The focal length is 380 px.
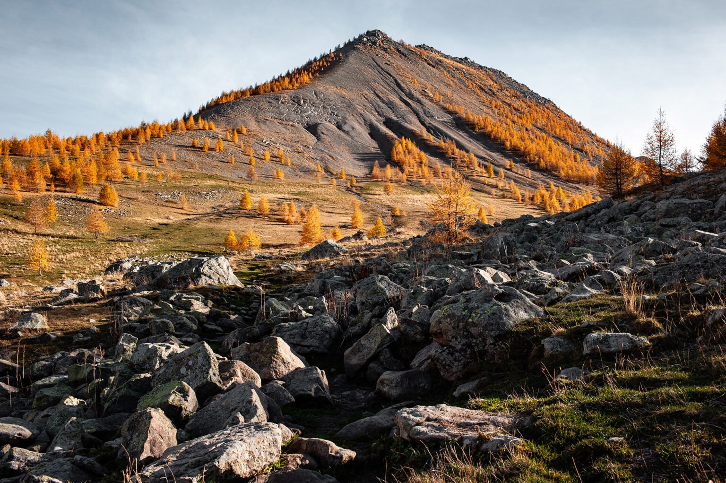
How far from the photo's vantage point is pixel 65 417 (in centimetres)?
977

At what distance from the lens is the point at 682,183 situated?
131ft

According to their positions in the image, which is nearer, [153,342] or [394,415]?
[394,415]

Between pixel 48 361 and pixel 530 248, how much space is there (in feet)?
80.1

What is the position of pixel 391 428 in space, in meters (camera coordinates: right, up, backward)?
(0.59, -3.94, -7.92)

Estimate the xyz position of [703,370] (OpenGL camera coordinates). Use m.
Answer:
(5.81, -2.20, -6.43)

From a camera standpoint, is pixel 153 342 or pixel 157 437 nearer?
pixel 157 437

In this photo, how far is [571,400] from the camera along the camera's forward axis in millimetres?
6520

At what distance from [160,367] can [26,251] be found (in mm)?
74914

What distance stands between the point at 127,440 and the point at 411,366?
7.50 metres

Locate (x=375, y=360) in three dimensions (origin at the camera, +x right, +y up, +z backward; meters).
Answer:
(0.43, -3.96, -12.51)

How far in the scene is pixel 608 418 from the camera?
570 centimetres

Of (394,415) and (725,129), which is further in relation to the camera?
(725,129)

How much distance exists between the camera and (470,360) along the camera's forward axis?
1018cm

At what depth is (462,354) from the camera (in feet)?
33.8

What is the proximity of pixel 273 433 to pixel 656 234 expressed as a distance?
22.9 m

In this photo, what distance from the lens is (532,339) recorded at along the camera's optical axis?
966 cm

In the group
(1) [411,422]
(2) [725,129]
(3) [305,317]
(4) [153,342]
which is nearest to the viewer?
(1) [411,422]

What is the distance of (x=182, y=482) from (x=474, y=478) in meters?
4.25

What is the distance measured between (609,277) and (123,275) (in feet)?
143

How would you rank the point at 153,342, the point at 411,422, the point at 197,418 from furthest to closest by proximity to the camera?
the point at 153,342, the point at 197,418, the point at 411,422

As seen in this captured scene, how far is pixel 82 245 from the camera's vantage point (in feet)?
235

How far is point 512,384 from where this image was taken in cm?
854
